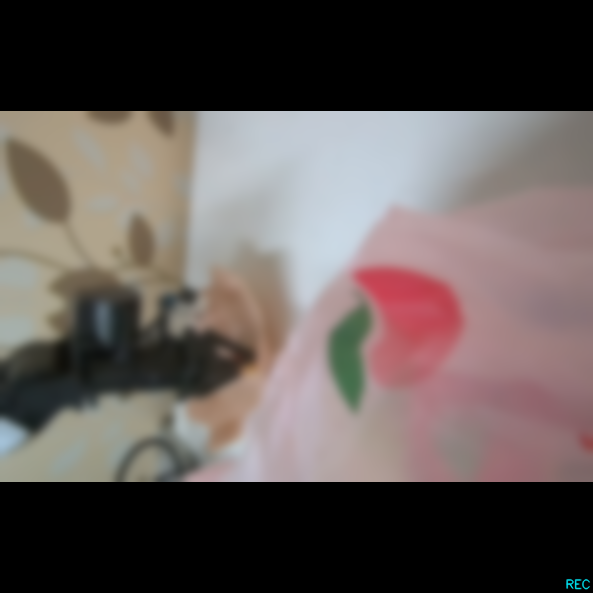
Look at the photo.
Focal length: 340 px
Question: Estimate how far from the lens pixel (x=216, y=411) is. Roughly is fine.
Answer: 538 millimetres.

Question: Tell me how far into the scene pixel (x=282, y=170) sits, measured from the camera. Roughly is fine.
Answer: 491 millimetres.

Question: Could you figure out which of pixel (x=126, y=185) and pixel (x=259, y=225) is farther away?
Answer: Pixel (x=126, y=185).

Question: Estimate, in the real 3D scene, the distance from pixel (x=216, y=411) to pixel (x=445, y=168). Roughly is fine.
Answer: 442 millimetres.

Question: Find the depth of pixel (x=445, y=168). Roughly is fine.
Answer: 308 millimetres.

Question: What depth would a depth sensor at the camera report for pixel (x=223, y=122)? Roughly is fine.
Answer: 662 millimetres.

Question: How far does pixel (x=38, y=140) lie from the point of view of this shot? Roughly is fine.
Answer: 681 millimetres.

